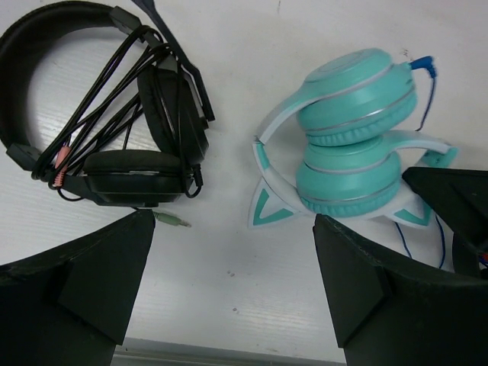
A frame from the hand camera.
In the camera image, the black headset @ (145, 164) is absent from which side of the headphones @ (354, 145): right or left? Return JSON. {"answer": "right"}
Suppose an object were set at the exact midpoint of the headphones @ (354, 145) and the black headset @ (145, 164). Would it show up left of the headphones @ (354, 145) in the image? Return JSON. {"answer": "yes"}
